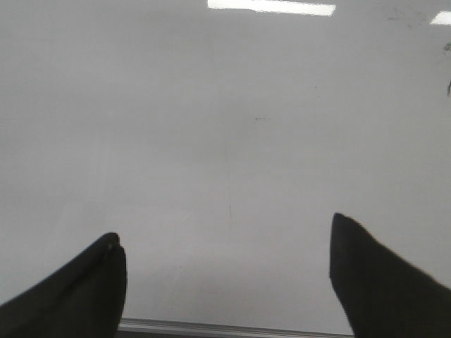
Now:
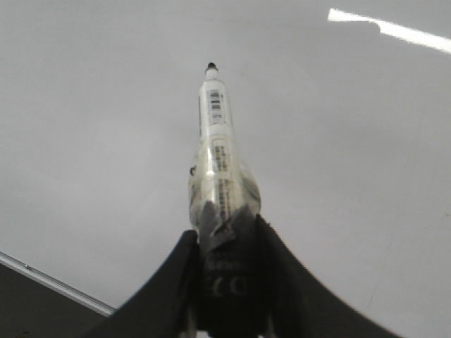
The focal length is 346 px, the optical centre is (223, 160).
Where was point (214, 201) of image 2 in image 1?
out of view
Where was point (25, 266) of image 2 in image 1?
out of view
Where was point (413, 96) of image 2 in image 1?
[202, 25]
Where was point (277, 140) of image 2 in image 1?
[110, 93]
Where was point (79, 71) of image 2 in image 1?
out of view
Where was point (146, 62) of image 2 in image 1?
out of view
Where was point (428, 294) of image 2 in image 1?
[273, 189]
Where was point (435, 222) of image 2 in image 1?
[256, 126]
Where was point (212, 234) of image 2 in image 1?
moved
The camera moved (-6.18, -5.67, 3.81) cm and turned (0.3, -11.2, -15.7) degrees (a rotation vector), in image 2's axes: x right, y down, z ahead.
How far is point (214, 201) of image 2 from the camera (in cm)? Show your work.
Same point in image 1: out of view, so can't triangulate
Depth ≈ 10.6 cm
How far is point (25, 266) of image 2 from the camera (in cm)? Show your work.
Same point in image 1: out of view, so can't triangulate
Depth ≈ 43.5 cm
